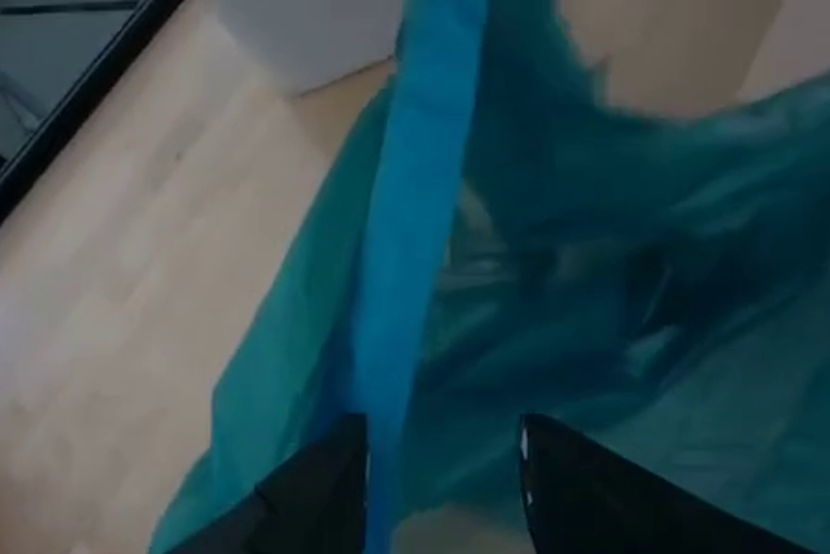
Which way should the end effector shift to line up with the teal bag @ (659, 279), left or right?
Right.
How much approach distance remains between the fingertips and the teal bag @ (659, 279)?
9.3 centimeters.
